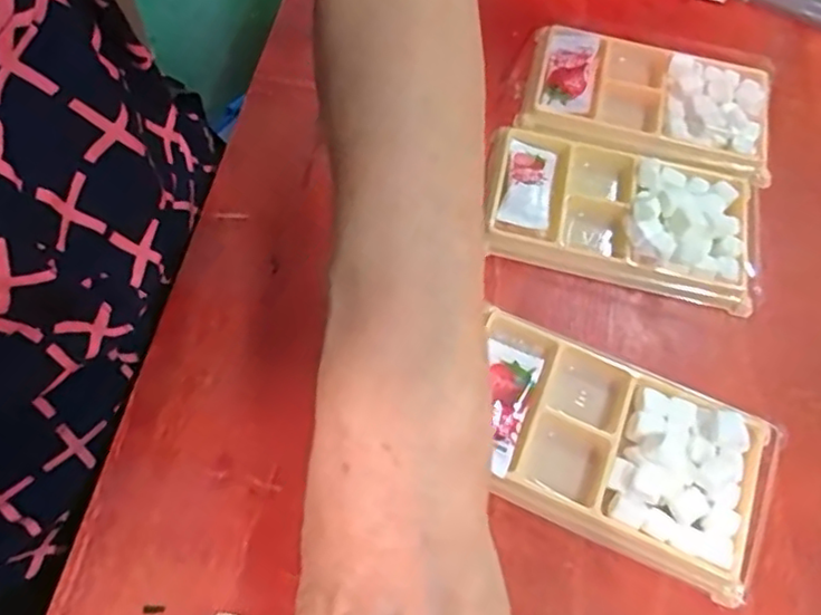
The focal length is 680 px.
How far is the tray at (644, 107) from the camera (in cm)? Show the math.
Edge pixels: (527, 78), (767, 131)
Physical span ≈ 13.8 cm
Apparent span = √((767 - 527)² + (131 - 78)²) = 246 px
Depth = focal length × physical span / apparent span = 680 × 13.8 / 246 = 38.1 cm
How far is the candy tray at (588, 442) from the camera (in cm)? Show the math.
Edge pixels: (489, 308), (743, 602)
Physical span ≈ 16.6 cm
Apparent span = √((743 - 489)² + (602 - 308)²) = 389 px
Depth = focal length × physical span / apparent span = 680 × 16.6 / 389 = 29.0 cm
